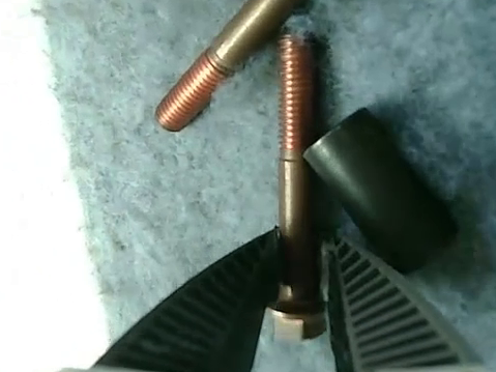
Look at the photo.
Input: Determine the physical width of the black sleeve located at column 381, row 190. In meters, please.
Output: Approx. 0.018 m
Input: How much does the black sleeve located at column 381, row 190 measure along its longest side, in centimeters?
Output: Approx. 3.5 cm
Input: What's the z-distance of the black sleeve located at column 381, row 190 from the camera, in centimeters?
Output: Approx. 10.1 cm
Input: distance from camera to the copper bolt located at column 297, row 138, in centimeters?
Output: Approx. 11.4 cm
